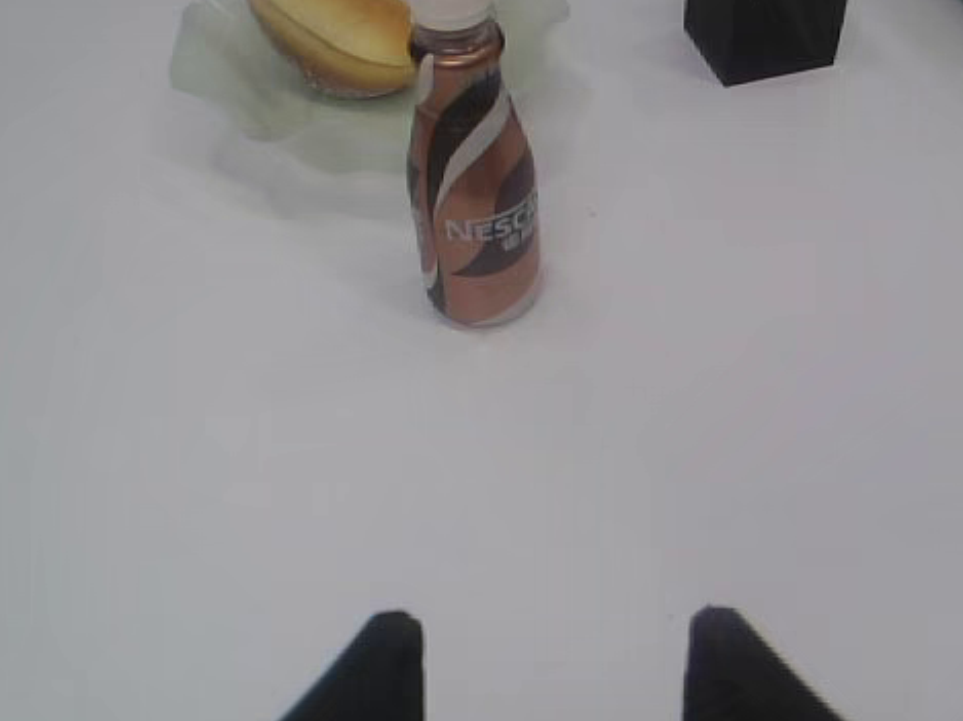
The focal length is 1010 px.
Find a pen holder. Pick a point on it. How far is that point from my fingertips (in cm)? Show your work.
Where the fingertips would meet: at (558, 715), depth ≈ 12.0 cm
Pen holder: at (773, 17), depth ≈ 57.3 cm
Forward = object depth - fingertip depth = 57.3 - 12.0 = 45.3 cm
Right of the fingertips ≈ 13.1 cm
Down from the fingertips ≈ -26.0 cm
Total distance = √(forward² + right² + down²) = √(45.3² + 13.1² + (-26.0)²) = 53.8 cm
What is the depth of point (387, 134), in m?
0.579
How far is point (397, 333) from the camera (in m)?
0.479
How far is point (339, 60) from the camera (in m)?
0.575
